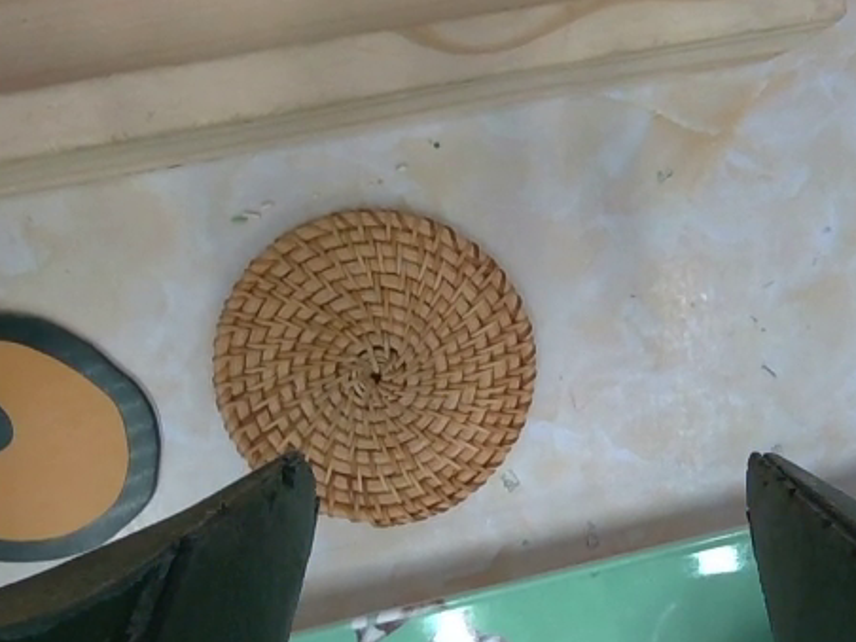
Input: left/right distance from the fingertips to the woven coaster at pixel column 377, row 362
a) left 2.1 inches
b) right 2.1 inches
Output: a
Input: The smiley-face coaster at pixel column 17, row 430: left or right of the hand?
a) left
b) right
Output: a
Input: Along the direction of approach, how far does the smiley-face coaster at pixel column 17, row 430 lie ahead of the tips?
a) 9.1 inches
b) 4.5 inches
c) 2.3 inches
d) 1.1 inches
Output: c
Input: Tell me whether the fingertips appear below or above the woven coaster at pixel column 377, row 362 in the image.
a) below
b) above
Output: a
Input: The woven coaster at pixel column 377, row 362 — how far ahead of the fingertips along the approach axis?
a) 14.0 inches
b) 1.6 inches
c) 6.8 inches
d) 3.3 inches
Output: d
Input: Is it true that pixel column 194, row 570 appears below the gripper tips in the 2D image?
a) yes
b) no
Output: a
